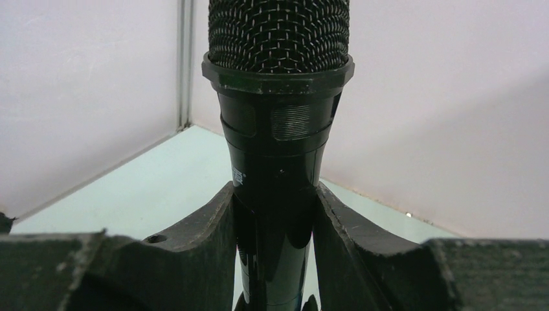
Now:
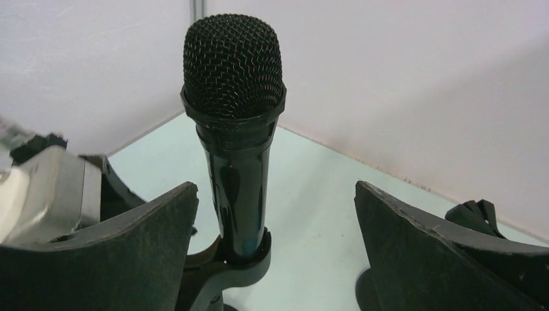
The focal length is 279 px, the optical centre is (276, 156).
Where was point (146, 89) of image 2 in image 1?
[125, 114]
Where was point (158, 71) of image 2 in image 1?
[139, 95]
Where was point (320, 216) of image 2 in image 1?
hidden
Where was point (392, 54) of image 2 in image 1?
[392, 82]
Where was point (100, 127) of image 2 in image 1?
[67, 157]
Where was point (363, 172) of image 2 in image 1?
[361, 204]
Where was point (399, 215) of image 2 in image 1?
on the gripper
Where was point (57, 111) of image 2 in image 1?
[14, 137]
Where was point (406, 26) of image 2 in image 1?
[407, 54]
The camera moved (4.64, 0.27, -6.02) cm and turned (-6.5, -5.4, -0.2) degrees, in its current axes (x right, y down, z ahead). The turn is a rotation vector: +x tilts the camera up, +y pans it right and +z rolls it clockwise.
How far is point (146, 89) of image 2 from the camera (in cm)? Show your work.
Same point in image 1: (125, 114)
Lens distortion: small
With the camera's turn undone = (125, 114) rotated by (6.5, 5.4, 0.2) degrees = (155, 83)
Disparity in x = 155 - 146 = 9 px, too small to triangulate
Estimated depth ≈ 71.5 cm
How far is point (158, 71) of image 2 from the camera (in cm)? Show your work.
Same point in image 1: (139, 95)
Lens distortion: small
With the camera's turn undone = (139, 95) rotated by (6.5, 5.4, 0.2) degrees = (167, 64)
Disparity in x = 167 - 158 = 9 px, too small to triangulate
Estimated depth ≈ 72.6 cm
